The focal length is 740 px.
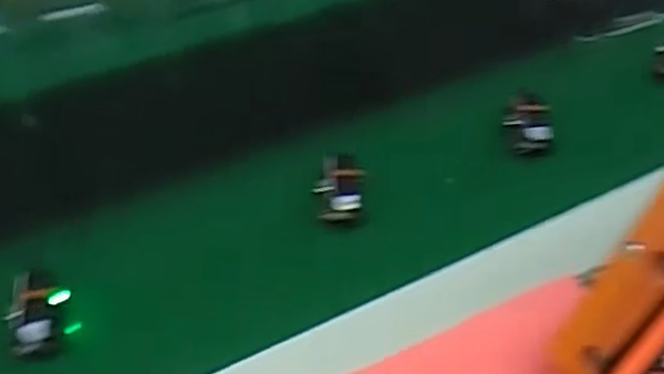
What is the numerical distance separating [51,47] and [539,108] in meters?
0.388

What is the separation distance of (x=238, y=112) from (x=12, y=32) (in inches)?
8.60

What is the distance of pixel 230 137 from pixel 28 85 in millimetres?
197

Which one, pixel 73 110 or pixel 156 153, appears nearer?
pixel 73 110

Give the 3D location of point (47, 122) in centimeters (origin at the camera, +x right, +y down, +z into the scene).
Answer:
(-24.2, -5.5, 63.4)

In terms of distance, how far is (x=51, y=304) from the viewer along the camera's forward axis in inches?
15.35

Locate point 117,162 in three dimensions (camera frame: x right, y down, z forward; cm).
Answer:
(-19.8, -2.3, 68.9)

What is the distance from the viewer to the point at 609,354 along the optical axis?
11.62 inches

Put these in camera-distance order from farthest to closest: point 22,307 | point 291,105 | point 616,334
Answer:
1. point 291,105
2. point 22,307
3. point 616,334

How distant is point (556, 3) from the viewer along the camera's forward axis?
2.099 feet

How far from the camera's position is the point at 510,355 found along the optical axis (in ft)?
1.184

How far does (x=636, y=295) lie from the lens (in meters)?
0.287

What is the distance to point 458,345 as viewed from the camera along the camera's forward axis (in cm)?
37.1

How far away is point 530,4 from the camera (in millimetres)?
649

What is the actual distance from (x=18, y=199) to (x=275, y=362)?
36.3 cm

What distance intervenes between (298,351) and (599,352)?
15.4cm

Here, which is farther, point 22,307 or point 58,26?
point 58,26

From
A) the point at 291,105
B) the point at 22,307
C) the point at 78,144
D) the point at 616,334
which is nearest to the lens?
the point at 616,334

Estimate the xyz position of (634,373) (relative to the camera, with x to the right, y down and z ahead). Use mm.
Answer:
(115, 71, 281)

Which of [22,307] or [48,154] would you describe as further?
[48,154]

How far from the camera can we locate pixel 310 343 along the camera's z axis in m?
0.389

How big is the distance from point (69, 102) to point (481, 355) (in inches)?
17.05

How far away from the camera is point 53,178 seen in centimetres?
65.7
